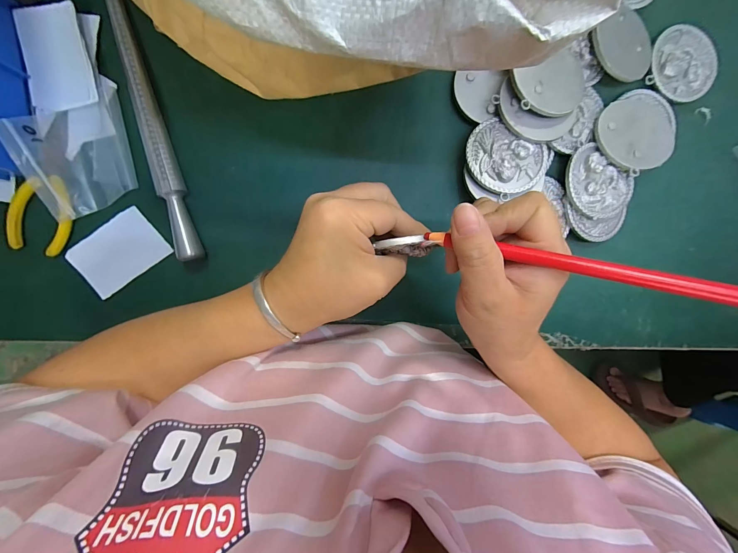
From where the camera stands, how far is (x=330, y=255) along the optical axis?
0.179 meters

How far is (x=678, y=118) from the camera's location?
1.088ft

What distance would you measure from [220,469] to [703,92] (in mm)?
537

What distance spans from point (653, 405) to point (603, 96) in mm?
1075

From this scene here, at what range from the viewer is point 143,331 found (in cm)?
20.9

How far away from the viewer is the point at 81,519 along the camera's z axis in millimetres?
113

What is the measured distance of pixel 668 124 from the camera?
1.056ft

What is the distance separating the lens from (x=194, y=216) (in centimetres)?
29.3

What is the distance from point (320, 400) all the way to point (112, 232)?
25.6cm

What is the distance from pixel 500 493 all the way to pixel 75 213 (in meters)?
0.386

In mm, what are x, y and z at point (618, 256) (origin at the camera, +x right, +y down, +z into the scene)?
(271, -22, 344)

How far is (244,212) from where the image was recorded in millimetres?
301

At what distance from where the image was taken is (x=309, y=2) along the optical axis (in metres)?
0.129

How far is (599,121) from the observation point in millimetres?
314

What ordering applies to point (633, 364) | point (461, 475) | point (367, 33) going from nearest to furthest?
point (367, 33) → point (461, 475) → point (633, 364)

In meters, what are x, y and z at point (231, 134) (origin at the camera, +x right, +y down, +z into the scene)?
(-0.127, -0.131, 0.293)

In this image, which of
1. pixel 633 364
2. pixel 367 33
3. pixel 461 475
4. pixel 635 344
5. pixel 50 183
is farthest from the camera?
pixel 633 364

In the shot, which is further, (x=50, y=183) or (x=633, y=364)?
(x=633, y=364)

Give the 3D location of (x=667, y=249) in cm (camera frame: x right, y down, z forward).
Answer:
(32.7, -2.9, 34.7)

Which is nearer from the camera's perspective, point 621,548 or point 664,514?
point 621,548

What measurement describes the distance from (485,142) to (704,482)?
161.0 cm

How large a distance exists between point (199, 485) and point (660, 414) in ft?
4.330

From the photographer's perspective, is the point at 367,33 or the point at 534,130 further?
the point at 534,130
